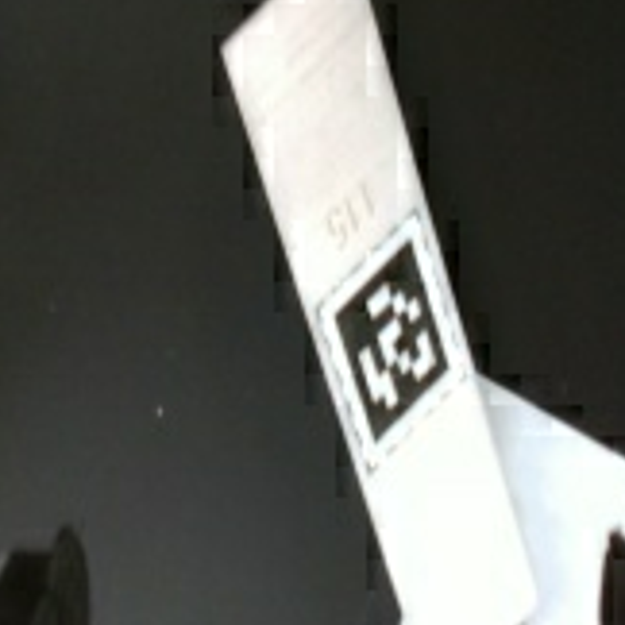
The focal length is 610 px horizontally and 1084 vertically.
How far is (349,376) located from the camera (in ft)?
0.447

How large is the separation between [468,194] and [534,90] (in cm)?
2.3

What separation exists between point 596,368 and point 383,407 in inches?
2.97

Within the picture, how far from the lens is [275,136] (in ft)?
0.419

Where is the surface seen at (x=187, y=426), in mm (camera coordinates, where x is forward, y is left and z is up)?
(165, 34, -17)

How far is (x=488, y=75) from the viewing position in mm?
162

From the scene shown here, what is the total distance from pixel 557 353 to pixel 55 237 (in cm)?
13.7

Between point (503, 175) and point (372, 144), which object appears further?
point (503, 175)

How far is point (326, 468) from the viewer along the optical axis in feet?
0.561

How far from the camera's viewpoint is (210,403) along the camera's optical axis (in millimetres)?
165

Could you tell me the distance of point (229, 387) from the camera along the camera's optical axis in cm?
16.5

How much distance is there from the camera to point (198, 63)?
0.153m

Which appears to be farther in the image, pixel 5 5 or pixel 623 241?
pixel 623 241

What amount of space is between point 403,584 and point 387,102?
0.206ft

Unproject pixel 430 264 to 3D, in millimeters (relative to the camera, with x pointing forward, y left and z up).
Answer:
(135, -26, 6)

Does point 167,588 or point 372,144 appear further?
point 167,588

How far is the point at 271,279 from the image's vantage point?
0.532ft

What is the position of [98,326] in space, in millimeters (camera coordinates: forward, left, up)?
(159, 56, -2)

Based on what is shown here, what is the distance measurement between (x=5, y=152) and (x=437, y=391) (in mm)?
110

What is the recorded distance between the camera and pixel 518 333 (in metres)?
0.172

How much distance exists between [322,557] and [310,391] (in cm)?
2.8
